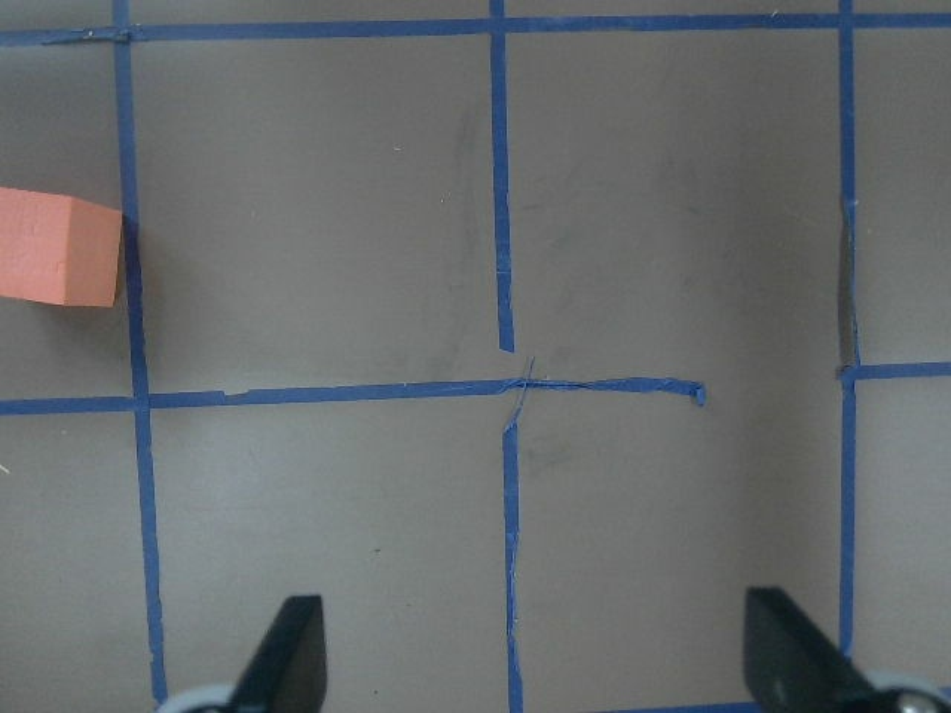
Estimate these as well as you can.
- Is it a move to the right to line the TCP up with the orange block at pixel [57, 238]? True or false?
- false
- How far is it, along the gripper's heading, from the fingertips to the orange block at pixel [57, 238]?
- 240 millimetres
